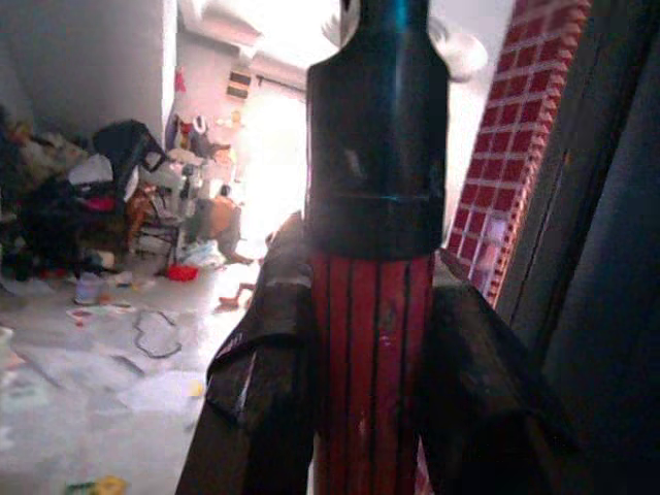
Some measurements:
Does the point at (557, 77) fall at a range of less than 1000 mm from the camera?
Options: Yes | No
Yes
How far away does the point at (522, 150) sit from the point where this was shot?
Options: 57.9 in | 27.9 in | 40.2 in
27.9 in
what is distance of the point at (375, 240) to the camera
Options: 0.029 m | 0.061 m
0.061 m
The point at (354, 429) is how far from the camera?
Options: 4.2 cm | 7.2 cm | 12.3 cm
7.2 cm
